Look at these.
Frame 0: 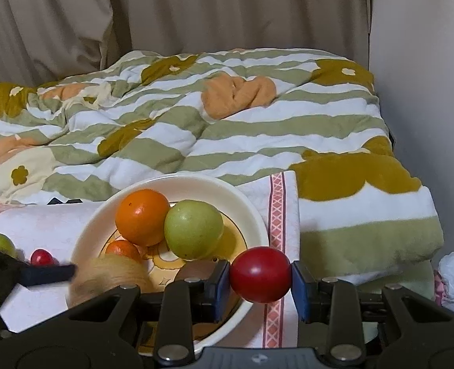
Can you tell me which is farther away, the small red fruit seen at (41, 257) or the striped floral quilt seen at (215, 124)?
The striped floral quilt, I'd say.
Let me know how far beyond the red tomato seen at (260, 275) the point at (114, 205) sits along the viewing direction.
Looks like 0.19 m.
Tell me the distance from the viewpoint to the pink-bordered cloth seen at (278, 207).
0.31 m.
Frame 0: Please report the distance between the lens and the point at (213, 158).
The camera is 0.69 m from the point at (213, 158).
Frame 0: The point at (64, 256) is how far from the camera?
0.31 m from the camera.
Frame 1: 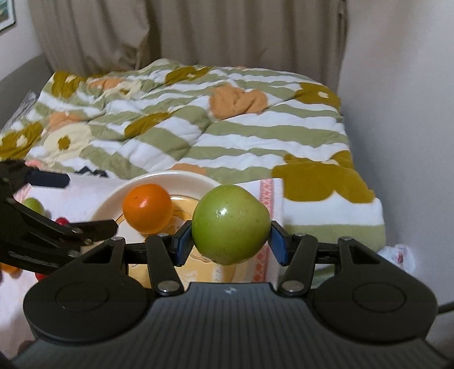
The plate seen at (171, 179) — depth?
About 0.26 m.
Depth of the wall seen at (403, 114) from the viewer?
I'd say 0.47 m.
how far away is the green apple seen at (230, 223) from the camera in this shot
Roughly 0.12 m.
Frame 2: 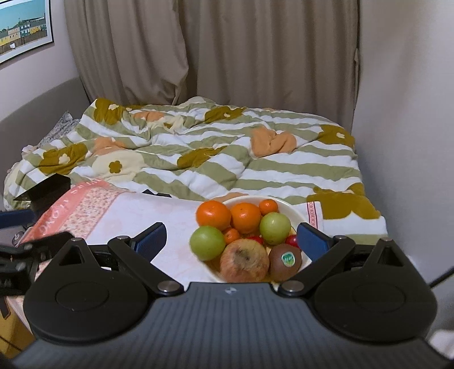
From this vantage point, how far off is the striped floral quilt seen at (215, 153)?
I'd say 0.90 m.
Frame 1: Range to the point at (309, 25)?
Roughly 0.90 m.
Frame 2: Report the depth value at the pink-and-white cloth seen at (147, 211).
About 0.44 m.
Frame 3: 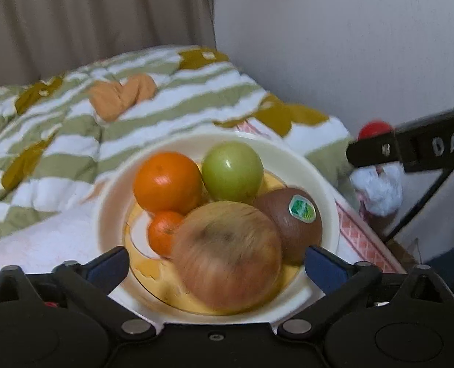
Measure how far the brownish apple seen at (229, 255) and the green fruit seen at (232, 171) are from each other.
Close to 0.09 m.
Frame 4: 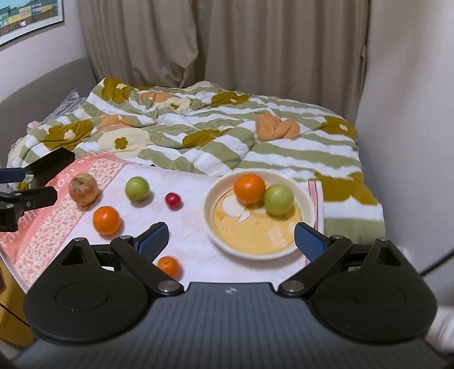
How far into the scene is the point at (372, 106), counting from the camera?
0.93 m or so.
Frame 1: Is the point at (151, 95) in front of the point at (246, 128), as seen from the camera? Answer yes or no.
no
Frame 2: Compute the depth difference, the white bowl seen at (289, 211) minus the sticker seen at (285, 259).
Around 0.10 m, I think.
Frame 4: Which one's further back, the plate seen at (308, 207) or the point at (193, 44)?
It would be the point at (193, 44).
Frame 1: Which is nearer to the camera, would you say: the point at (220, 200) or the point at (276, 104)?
The point at (220, 200), by the look of it.
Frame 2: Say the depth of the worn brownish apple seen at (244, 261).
0.28 m, roughly.
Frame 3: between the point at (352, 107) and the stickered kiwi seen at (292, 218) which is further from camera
The point at (352, 107) sits farther back.
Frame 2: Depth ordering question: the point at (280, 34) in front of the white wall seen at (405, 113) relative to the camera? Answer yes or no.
no
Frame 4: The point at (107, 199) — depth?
Looks like 0.42 m.
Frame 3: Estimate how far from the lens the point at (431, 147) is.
Depth: 0.09 m.
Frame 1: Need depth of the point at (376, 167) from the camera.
Around 0.66 m.
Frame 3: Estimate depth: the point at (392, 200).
About 0.62 m from the camera.
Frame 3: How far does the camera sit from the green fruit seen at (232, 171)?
About 0.23 m.
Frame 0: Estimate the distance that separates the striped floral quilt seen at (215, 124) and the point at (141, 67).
approx 0.58 m
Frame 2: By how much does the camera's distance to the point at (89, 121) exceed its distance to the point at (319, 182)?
The point at (89, 121) is farther by 0.35 m.
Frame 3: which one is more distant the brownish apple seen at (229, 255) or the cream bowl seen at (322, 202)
Farther: the cream bowl
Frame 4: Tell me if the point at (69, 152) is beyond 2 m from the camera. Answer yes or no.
no
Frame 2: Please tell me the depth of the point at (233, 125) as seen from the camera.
About 1.13 m.
